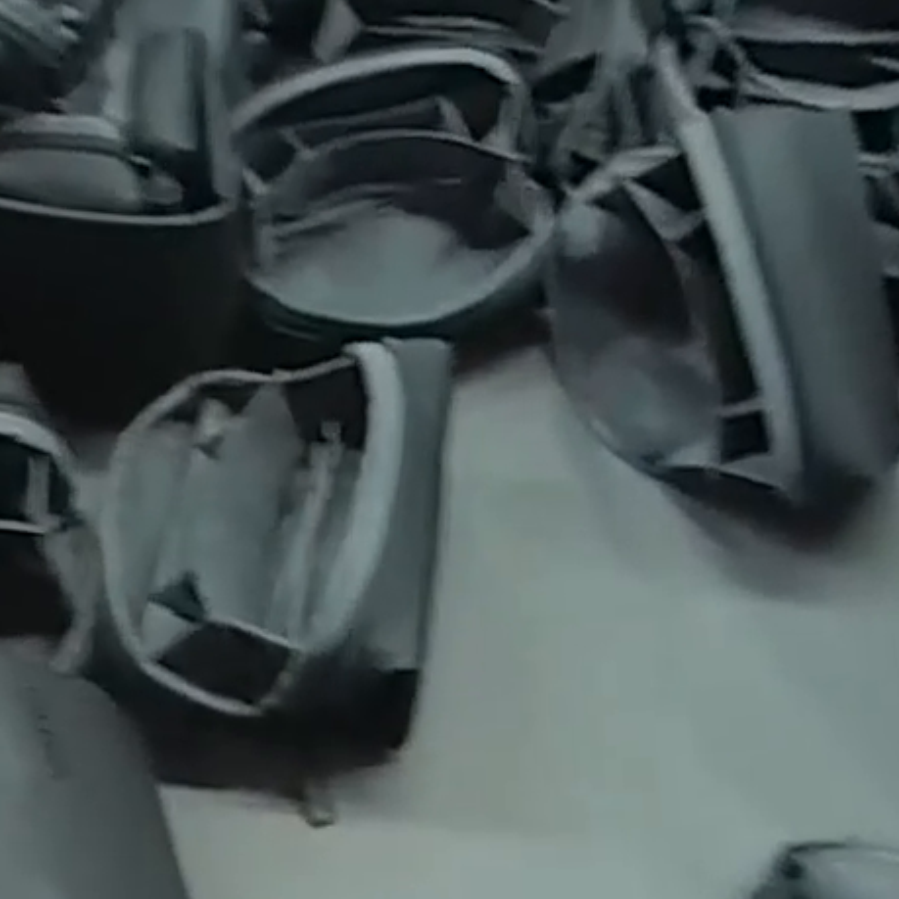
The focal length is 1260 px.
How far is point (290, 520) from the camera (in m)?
0.477
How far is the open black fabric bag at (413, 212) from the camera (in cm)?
64.7
